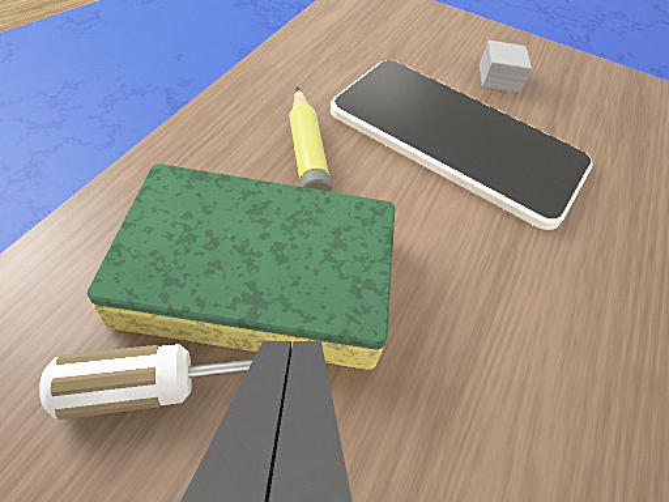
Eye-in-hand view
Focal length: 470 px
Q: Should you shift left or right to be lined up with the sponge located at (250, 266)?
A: Left.
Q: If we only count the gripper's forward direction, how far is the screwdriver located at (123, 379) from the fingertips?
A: 2.8 cm.
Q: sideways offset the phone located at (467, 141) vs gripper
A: Right: 9.0 cm.
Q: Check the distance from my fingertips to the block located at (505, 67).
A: 27.6 cm.
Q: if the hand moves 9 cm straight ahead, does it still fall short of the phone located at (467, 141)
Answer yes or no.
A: Yes.
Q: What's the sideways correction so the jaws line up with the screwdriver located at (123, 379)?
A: Left: 6.2 cm.
